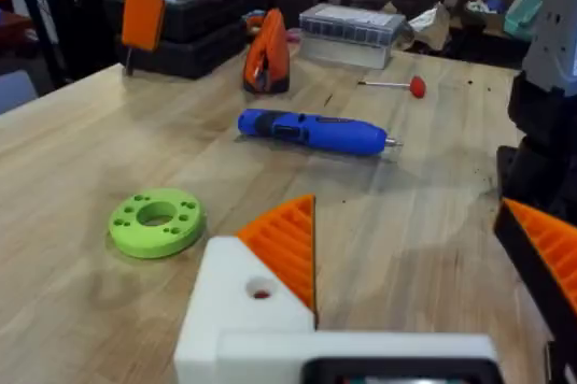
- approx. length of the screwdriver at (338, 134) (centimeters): 23.4
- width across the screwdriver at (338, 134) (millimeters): 41
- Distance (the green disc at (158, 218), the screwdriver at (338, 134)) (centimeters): 24.4
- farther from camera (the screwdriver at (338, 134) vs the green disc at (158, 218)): screwdriver
